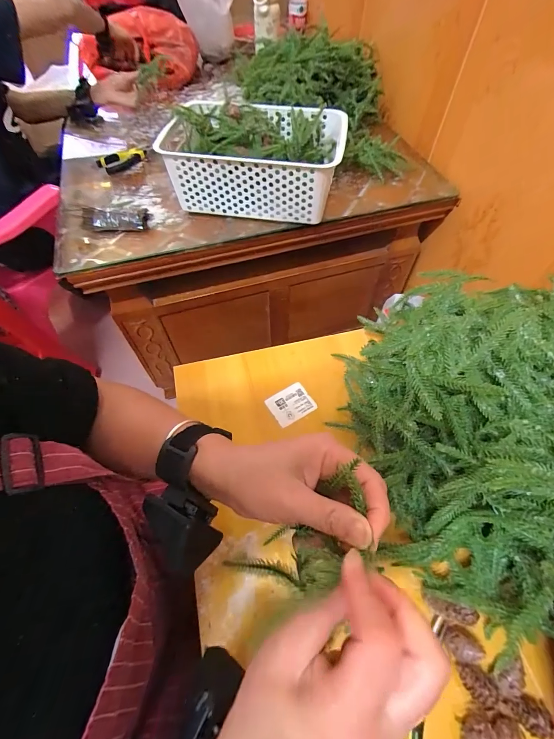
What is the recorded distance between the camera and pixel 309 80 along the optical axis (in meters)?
0.786

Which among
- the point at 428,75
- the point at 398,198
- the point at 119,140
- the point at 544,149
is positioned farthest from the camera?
the point at 119,140

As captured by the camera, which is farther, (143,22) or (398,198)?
(143,22)

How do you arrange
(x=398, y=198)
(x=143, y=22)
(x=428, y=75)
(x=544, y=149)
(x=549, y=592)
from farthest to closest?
(x=143, y=22) > (x=428, y=75) > (x=398, y=198) > (x=544, y=149) > (x=549, y=592)

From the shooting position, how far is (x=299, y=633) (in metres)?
0.170

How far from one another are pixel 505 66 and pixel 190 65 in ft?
3.168

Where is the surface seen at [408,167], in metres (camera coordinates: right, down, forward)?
(0.286, -0.440, 0.721)

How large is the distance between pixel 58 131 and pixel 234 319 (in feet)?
2.420

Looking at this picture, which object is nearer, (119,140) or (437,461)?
(437,461)

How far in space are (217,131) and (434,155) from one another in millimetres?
484

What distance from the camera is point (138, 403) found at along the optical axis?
31.4 cm

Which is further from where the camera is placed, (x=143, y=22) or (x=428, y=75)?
(x=143, y=22)

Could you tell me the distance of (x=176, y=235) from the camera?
620mm

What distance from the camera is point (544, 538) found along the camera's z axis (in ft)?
0.869

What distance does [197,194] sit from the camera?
1.980 ft

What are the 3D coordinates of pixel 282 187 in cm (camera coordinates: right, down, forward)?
(0.8, -30.9, 56.2)

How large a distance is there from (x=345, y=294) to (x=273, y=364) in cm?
45.1

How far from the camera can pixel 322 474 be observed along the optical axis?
21.0cm

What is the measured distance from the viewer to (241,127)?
0.575 metres

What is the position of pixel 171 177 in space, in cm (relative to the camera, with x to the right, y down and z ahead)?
(-18.7, -34.1, 58.8)

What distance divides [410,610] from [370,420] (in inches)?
9.46

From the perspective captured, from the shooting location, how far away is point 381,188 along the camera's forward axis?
27.30 inches

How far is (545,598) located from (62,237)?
32.65 inches
